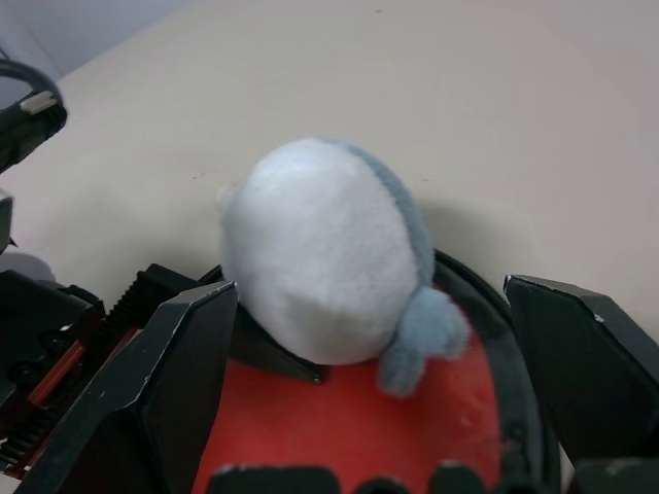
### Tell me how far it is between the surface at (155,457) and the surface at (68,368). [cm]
~8.1 cm.

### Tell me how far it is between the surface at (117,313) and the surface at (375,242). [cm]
~10.1 cm.

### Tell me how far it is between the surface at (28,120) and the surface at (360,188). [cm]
~9.0 cm.

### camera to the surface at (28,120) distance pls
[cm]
~10.0 cm.

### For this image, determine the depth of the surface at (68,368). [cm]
~12.2 cm.

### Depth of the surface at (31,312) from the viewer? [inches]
~4.8 in.

